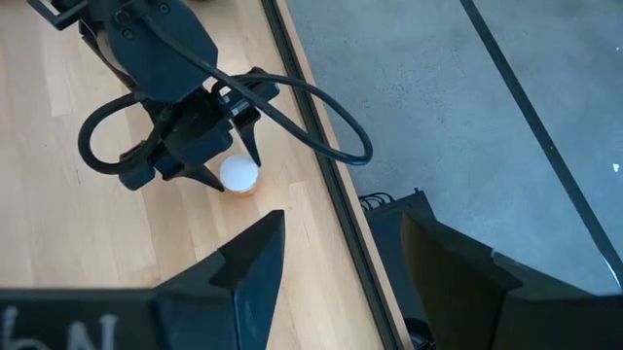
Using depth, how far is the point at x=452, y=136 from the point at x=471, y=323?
Around 158.3 cm
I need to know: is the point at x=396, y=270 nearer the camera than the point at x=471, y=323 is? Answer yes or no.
No
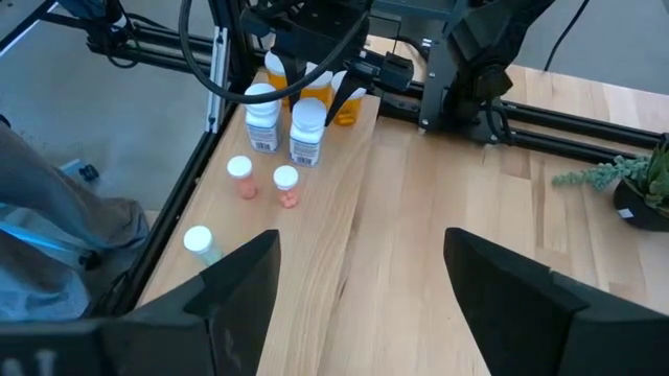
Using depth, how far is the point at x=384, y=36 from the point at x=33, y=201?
Around 97.8 cm
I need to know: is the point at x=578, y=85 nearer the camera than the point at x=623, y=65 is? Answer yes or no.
Yes
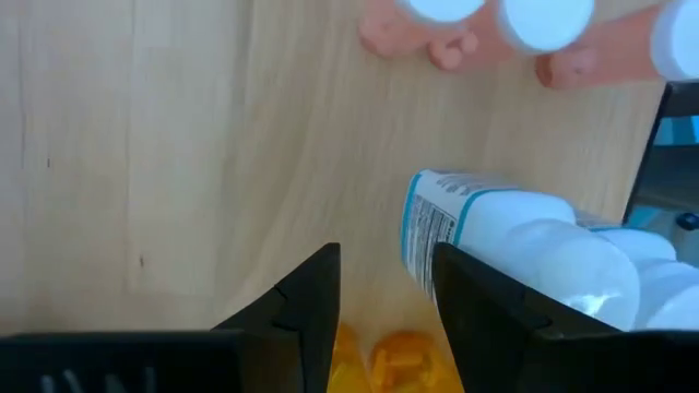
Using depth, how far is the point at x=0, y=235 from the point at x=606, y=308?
Around 25.8 cm
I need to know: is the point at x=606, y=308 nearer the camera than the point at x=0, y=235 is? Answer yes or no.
Yes
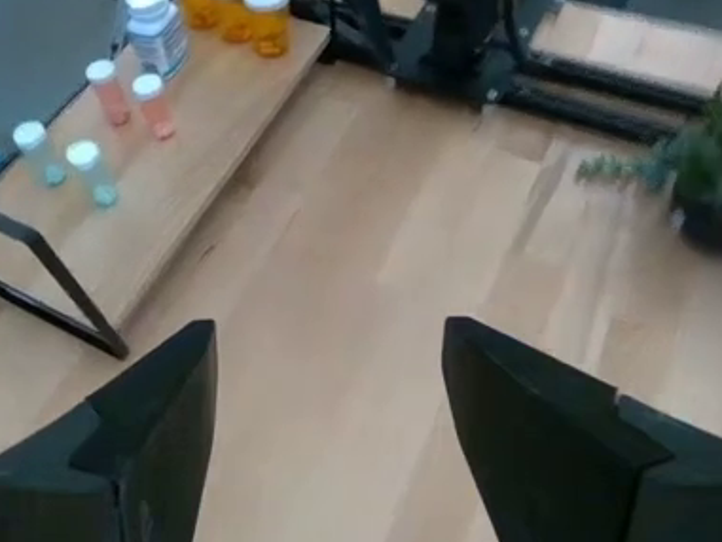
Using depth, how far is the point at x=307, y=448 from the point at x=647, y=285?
Around 30.9 cm
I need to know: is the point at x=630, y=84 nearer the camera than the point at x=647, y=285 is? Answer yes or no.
No
